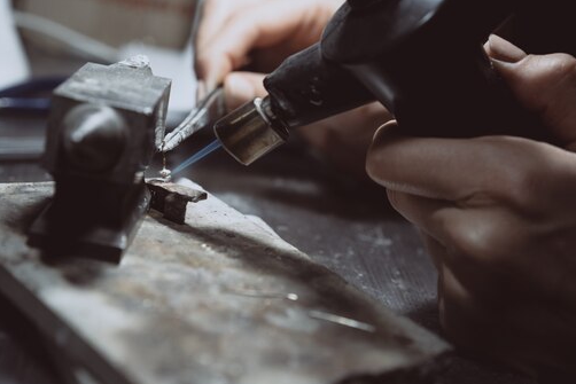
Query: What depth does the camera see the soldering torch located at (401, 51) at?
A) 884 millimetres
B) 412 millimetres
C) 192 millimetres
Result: B
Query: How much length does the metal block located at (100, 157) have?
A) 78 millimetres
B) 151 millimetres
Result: A
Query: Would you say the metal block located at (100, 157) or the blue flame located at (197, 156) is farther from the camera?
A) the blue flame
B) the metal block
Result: A
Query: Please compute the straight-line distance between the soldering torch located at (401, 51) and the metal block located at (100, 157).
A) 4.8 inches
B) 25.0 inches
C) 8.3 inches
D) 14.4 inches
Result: A
